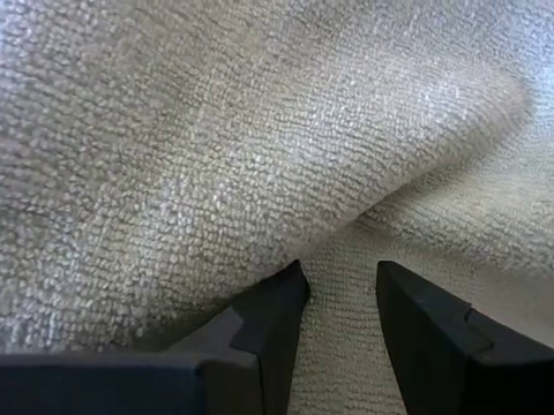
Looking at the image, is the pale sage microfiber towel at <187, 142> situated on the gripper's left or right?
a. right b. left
b
